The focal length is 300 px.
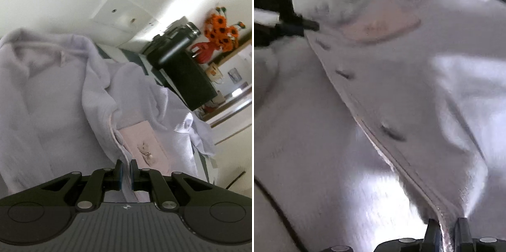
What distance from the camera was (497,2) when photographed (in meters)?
0.402

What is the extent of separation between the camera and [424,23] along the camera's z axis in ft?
1.331

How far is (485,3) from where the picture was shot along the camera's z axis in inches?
16.21

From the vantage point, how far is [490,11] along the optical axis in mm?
380

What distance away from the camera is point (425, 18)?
16.56 inches

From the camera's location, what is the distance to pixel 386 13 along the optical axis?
493mm

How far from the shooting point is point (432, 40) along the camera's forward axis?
34.6 cm

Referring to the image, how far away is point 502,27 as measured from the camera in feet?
1.073
